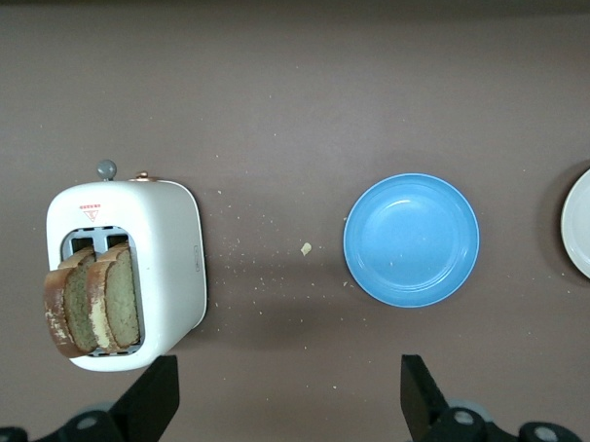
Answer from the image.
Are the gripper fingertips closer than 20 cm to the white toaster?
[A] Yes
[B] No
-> B
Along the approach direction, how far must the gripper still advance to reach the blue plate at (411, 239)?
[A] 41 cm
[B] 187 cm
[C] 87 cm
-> A
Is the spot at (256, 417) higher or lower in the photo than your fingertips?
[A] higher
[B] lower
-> B
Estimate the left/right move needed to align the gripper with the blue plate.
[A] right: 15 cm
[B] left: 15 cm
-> A
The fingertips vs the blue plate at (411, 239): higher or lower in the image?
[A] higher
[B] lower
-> B
